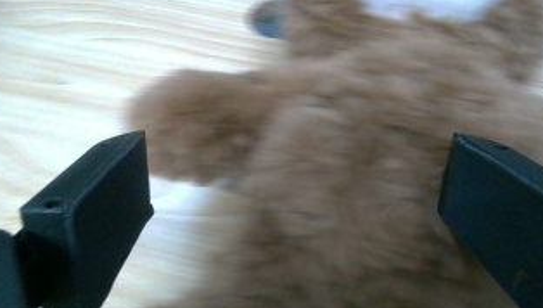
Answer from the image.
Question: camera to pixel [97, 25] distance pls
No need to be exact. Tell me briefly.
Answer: In camera coordinates, pixel [97, 25] has a depth of 31 centimetres.

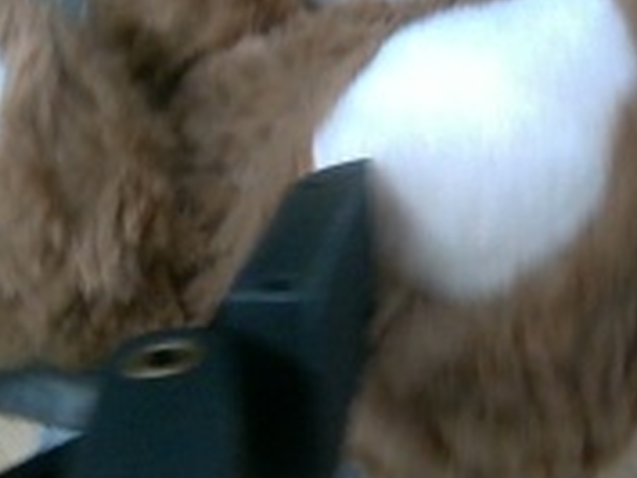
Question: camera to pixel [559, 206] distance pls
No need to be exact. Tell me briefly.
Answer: In camera coordinates, pixel [559, 206] has a depth of 9 centimetres.

